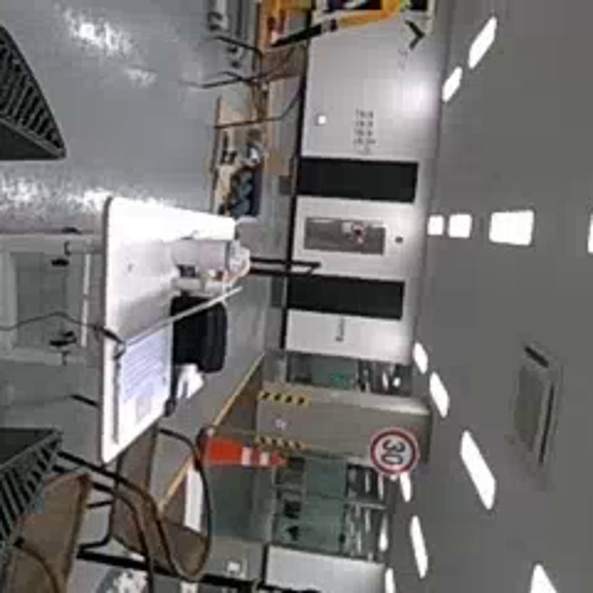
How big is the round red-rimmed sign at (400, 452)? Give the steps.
True size ~ 44.2 cm
Opposite edges: (371, 452), (418, 452)
Apparent size = 418 - 371 = 47 px
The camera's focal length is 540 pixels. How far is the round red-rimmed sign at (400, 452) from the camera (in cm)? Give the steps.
Distance from the camera = focal length * true size / apparent size = 540 * 44.2 / 47 = 507.8 cm
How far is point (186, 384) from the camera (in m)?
1.758
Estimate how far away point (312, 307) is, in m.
9.643
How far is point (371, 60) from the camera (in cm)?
903.8
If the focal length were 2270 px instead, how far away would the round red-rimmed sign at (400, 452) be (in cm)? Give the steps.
Distance from the camera = focal length * true size / apparent size = 2270 * 44.2 / 47 = 2134.8 cm
